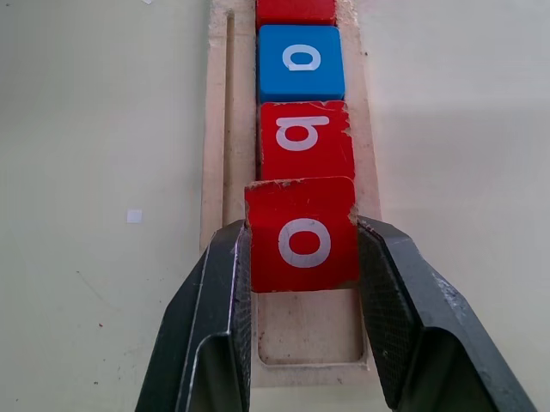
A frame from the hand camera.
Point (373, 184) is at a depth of 0.11 metres.
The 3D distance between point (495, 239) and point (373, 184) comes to 0.04 metres.
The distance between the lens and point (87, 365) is 0.10 metres.
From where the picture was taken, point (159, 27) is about 0.14 metres away.
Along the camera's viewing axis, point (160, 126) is 0.12 metres out.
